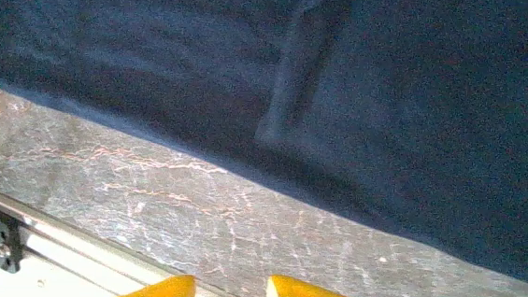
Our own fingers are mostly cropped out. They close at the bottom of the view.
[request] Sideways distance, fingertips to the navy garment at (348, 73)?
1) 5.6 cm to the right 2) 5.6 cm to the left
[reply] 1) 5.6 cm to the right
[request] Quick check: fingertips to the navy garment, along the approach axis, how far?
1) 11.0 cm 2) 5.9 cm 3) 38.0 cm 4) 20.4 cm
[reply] 1) 11.0 cm
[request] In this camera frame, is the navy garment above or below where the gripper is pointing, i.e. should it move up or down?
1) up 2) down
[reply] 1) up
